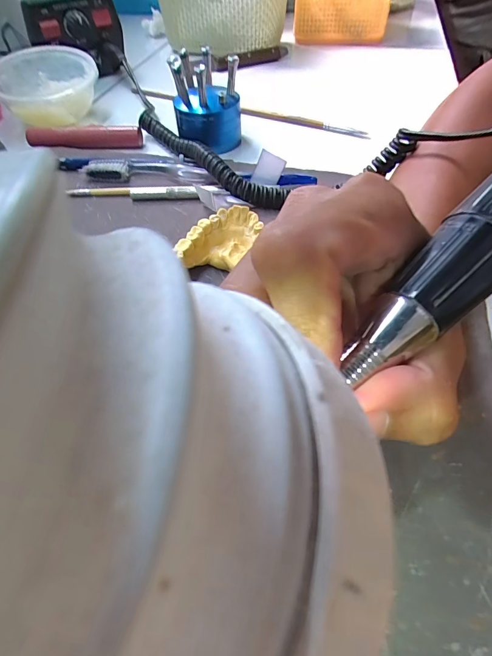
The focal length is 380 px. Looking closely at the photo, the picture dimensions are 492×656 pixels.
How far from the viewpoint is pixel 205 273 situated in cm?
24.1

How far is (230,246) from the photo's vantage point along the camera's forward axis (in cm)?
24.1

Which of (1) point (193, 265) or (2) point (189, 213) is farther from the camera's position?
(2) point (189, 213)

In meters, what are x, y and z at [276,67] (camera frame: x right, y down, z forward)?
(0.039, -0.332, 0.489)

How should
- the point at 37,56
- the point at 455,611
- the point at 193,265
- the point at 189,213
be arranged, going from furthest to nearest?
1. the point at 37,56
2. the point at 189,213
3. the point at 193,265
4. the point at 455,611

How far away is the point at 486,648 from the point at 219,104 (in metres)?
0.37

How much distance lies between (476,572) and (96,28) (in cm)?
59.3

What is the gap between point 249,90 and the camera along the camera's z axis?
53.3 cm

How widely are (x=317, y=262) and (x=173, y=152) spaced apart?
0.992 feet

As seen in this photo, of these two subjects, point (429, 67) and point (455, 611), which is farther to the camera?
point (429, 67)

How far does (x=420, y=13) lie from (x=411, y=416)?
35.11 inches

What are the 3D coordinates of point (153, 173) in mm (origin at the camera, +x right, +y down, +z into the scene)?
(-77, -129, 320)

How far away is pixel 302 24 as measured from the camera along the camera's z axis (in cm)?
52.6

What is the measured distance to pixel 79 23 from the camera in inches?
16.82

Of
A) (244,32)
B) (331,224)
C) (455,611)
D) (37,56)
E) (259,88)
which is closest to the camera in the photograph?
(331,224)

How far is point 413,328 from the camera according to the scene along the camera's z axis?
109mm

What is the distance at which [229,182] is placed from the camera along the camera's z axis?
287 millimetres

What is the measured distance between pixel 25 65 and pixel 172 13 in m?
0.23

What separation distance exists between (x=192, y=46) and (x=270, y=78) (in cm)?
12.3

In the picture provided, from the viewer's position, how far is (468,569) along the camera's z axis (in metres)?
0.14

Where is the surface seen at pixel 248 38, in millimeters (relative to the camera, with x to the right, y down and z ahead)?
(3, -362, 479)

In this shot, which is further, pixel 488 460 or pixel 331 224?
pixel 488 460

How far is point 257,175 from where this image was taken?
29.7 centimetres
